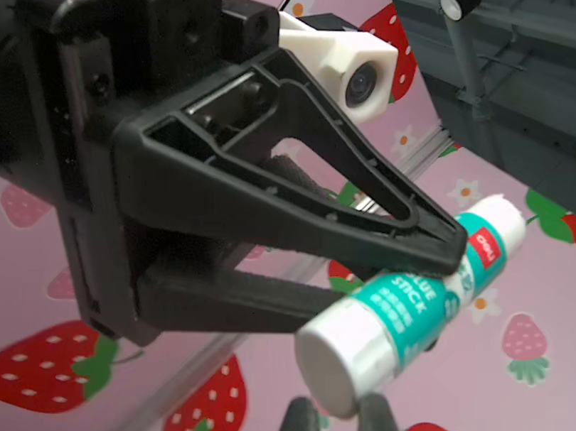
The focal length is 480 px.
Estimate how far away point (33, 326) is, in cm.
68.6
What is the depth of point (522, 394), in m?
0.625
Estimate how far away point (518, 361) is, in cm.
65.3
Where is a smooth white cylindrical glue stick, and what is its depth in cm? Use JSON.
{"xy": [357, 345], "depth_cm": 9.3}
